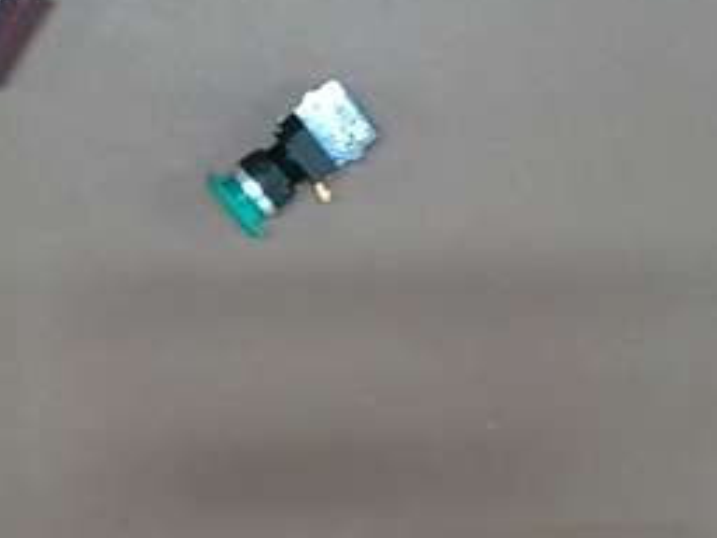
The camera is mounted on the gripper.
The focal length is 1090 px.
[request] Find the distance between the spot at pixel (x=245, y=491) and the camera. Answer in a sentence.
[reply] It's about 551 millimetres away.
[request] The spot at pixel (x=231, y=77) to the spot at pixel (x=270, y=214), how far? Answer in a sentence.
[reply] It's about 69 millimetres.
[request] How far does the spot at pixel (x=270, y=214) lie from the point of view of this shot? Tell me briefly.
[reply] Somewhere near 509 millimetres.
[request] Tell me the distance from the viewpoint to the spot at pixel (x=583, y=186). Answer in a sentence.
[reply] I'd say 536 millimetres.
[request] Is the spot at pixel (x=231, y=77) less than 900 millimetres out from the lens? (yes/no)
[reply] yes
[request] Can you tell if the spot at pixel (x=508, y=124) is more than 800 millimetres away from the camera? (yes/no)
[reply] no
[request] Quick one: depth of the spot at pixel (x=485, y=346)? Tell me briefly.
[reply] Looks like 546 millimetres.
